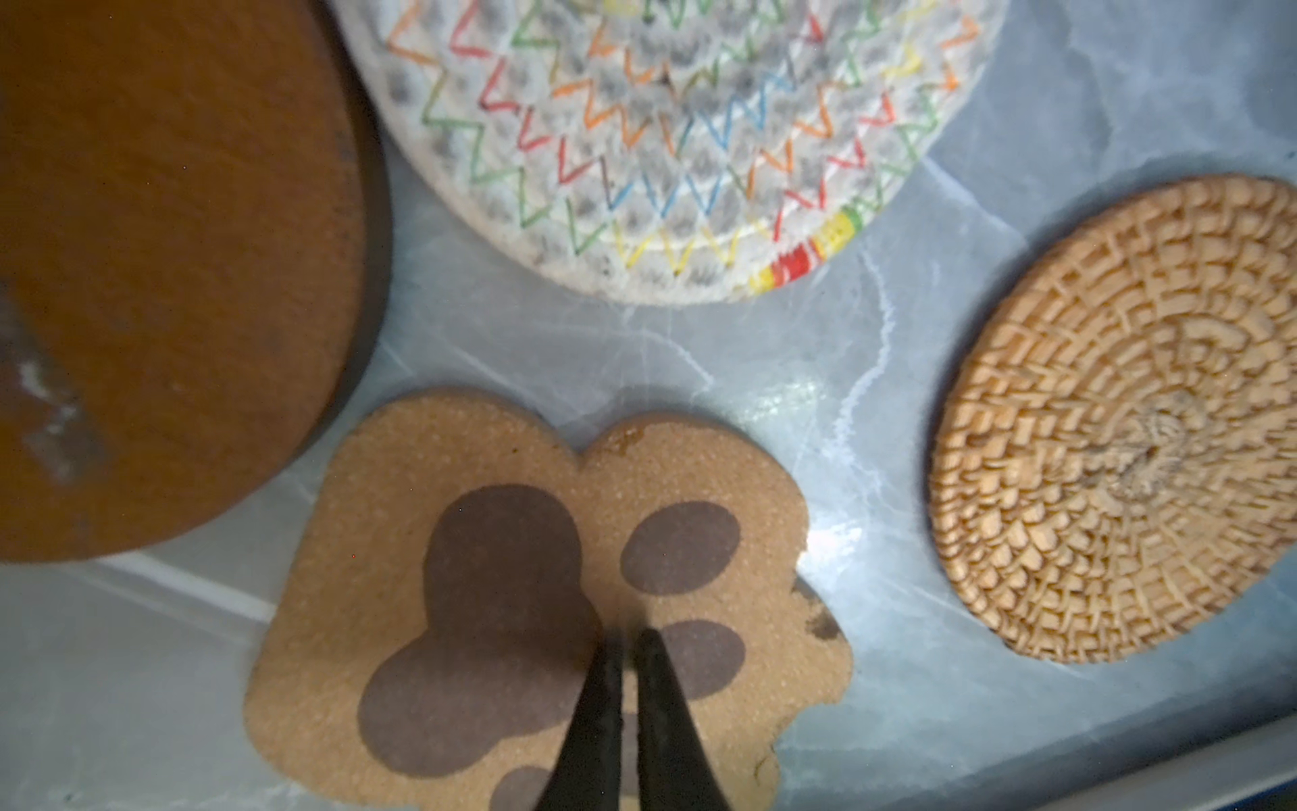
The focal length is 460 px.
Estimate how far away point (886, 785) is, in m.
0.127
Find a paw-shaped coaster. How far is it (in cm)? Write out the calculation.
Pixel: (484, 547)
Edge pixels: (287, 584), (848, 647)
Size in the image = √((848 - 287)² + (647 - 584)²) = 565 px
Real size ≈ 11.7 cm
Depth = focal length · real size / size in the image = 460 · 11.7 / 565 = 9.5 cm
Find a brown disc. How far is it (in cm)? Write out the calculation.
Pixel: (1114, 465)
Edge pixels: (1113, 209), (1113, 659)
Size in the image = 659 - 209 = 450 px
Real size ≈ 10.5 cm
Depth = focal length · real size / size in the image = 460 · 10.5 / 450 = 10.7 cm
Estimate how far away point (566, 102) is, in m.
0.071
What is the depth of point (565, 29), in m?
0.069
